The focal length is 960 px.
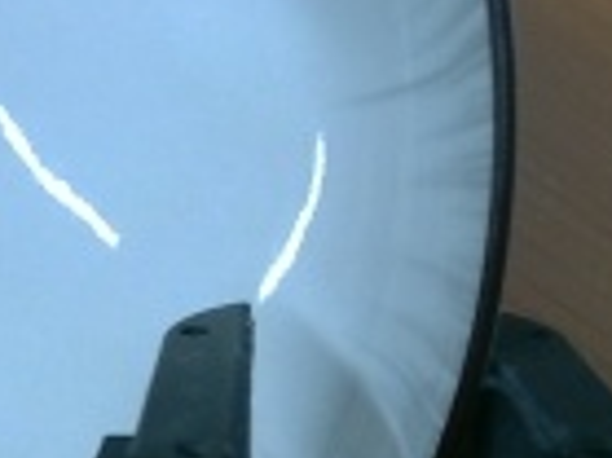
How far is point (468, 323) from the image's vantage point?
0.088 m

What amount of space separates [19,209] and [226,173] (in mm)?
43

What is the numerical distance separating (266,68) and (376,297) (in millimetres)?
49

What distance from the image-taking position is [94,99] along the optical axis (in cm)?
16.9

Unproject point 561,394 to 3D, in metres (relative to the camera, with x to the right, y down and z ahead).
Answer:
(0.023, 0.015, 0.085)

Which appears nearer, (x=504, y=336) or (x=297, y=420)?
(x=504, y=336)

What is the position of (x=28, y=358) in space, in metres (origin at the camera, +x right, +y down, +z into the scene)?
(-0.050, 0.023, 0.168)

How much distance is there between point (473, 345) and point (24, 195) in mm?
111

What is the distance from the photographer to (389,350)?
105 mm

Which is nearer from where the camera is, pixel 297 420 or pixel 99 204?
pixel 297 420

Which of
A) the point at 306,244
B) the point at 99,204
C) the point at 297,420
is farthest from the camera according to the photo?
the point at 99,204

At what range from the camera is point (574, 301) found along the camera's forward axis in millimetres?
169

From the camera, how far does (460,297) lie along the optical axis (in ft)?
0.299

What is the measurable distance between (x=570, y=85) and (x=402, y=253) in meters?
0.099

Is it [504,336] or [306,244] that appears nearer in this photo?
[504,336]

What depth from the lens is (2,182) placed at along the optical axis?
175 millimetres

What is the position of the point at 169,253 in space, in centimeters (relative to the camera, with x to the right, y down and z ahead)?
(-2.3, 0.4, 16.3)

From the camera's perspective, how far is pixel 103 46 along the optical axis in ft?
0.549

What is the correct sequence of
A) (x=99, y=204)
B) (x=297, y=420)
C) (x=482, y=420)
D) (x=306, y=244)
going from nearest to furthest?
(x=482, y=420)
(x=297, y=420)
(x=306, y=244)
(x=99, y=204)

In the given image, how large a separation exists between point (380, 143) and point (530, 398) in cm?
4.6

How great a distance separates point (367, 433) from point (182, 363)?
0.075 feet

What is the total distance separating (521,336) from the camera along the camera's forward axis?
0.097 meters

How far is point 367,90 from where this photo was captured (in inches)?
4.91
